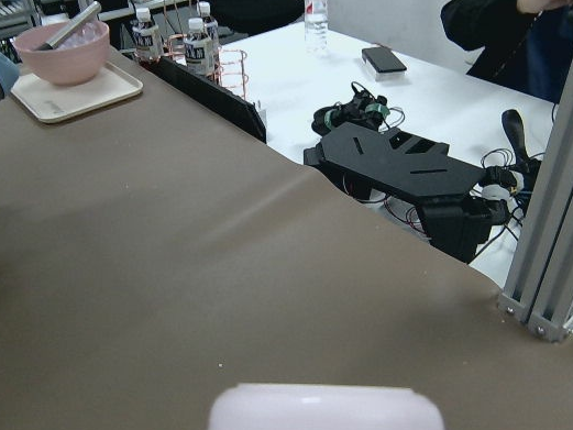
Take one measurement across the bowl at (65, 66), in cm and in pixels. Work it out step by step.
Actual span ≈ 17.9 cm
Opposite edges: (19, 56), (109, 51)
Span in the image = √((109 - 19)² + (56 - 51)²) = 90 px
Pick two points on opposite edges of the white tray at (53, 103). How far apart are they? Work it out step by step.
Actual span ≈ 25.2 cm
Opposite edges: (20, 100), (142, 85)
Span in the image = √((142 - 20)² + (100 - 85)²) = 123 px
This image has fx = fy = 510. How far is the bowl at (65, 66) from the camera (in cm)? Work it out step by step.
Depth = focal length × actual span / span in the image = 510 × 17.9 / 90 = 101.4 cm
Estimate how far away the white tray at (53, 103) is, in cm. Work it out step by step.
Depth = focal length × actual span / span in the image = 510 × 25.2 / 123 = 104.5 cm
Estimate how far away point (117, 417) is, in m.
0.467
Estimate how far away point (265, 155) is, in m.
0.830
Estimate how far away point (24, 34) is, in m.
1.103
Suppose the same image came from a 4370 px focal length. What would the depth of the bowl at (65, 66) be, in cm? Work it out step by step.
Depth = focal length × actual span / span in the image = 4370 × 17.9 / 90 = 869.1 cm
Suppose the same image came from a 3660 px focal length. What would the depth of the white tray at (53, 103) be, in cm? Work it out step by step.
Depth = focal length × actual span / span in the image = 3660 × 25.2 / 123 = 749.9 cm
